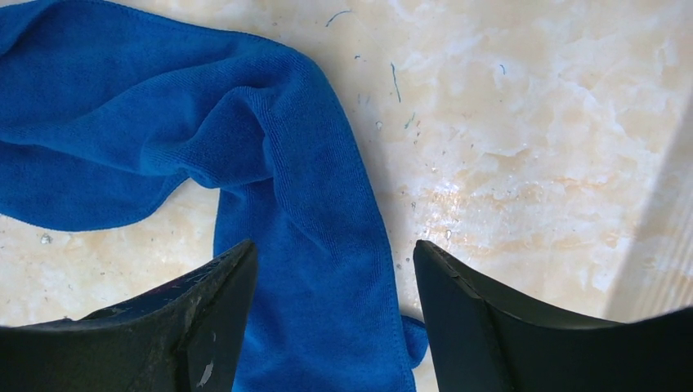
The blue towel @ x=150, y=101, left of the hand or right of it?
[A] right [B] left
B
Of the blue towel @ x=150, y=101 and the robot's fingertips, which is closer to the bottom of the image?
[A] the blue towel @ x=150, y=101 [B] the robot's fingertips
B
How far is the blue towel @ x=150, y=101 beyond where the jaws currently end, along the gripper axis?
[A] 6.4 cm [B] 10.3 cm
B
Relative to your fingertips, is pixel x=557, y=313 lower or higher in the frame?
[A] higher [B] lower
B
